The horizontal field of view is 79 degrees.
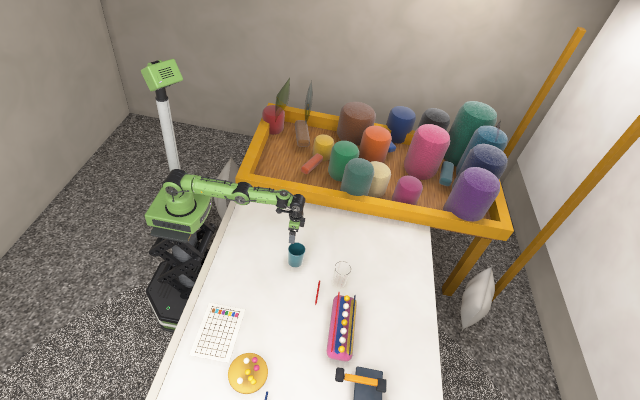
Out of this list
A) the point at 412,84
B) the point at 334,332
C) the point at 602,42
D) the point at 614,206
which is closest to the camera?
the point at 334,332

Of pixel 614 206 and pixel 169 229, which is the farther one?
pixel 614 206

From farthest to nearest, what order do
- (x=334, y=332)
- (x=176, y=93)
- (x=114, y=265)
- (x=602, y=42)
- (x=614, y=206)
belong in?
(x=176, y=93), (x=114, y=265), (x=602, y=42), (x=614, y=206), (x=334, y=332)

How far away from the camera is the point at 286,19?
310.3 centimetres

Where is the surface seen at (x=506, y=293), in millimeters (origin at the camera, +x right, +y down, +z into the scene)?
(1459, 732, 3038)

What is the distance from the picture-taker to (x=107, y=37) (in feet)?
11.13

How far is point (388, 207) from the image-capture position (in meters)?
2.34

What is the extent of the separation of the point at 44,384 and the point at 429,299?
7.238 ft

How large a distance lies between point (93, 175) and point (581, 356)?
387.5 cm

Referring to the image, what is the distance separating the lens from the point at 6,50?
2424mm

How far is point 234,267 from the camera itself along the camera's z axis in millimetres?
2029

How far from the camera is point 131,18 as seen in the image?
3278 mm

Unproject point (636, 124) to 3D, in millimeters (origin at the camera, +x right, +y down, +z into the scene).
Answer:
(1471, -351, 1804)

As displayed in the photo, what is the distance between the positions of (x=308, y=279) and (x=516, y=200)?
8.142 feet

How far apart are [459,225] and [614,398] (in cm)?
109.1

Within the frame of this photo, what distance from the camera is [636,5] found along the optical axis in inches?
86.51

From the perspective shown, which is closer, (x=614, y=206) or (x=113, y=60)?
(x=614, y=206)

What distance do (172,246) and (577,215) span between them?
7.709 feet

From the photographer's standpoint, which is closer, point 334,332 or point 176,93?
point 334,332

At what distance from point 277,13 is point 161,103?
5.876 feet

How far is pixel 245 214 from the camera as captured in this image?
2287mm

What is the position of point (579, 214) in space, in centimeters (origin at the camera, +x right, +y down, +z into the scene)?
(156.3, 8.7, 233.9)

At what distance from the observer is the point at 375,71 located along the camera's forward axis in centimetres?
330.5
